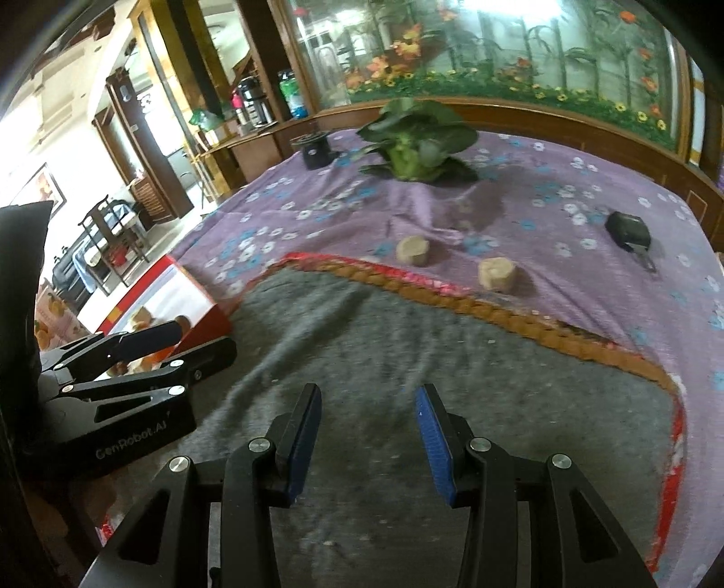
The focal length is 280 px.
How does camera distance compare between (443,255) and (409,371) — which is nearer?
(409,371)

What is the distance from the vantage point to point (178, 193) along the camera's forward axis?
2776 mm

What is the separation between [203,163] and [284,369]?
7.279ft

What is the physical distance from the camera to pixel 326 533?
0.12 m

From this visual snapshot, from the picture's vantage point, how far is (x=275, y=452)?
2.91 inches

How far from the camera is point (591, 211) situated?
0.23 meters

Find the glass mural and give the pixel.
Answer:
(497,50)

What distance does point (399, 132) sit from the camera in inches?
11.27

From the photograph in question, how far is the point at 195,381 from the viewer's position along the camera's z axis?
0.396 feet

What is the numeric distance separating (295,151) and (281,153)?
0.08 meters

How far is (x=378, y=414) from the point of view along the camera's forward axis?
16.1 cm

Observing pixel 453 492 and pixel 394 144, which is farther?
pixel 394 144

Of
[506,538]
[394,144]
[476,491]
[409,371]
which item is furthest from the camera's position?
[394,144]

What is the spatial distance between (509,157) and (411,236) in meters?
0.29

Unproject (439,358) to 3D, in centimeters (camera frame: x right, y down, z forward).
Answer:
(4.7, 2.3, 17.2)

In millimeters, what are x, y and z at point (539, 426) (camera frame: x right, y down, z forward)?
(100, 60, 130)

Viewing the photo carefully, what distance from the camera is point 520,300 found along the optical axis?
18.3cm

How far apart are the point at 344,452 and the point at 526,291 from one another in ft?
0.56
